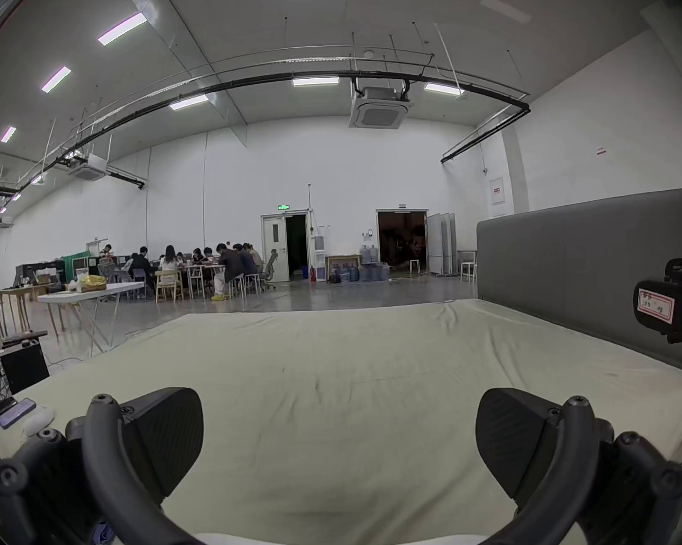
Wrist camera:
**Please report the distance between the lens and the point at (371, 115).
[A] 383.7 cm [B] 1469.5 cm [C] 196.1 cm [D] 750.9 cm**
A

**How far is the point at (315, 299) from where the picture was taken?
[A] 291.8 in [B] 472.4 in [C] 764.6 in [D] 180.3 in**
D

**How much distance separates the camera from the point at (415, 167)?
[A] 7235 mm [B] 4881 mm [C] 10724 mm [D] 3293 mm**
A

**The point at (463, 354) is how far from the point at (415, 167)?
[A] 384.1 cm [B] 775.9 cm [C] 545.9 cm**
B

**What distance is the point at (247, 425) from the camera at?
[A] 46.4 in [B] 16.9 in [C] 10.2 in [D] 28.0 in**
B

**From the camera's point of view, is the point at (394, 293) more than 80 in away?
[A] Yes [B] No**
A

